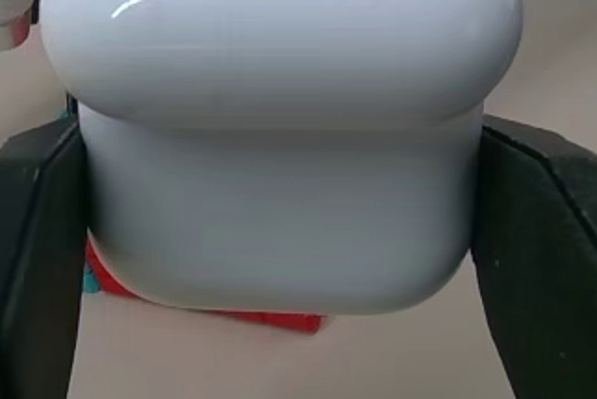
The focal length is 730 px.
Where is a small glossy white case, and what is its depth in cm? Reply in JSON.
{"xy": [282, 88], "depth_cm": 7.4}
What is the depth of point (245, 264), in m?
0.090
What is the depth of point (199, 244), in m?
0.090
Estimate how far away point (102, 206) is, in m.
0.092
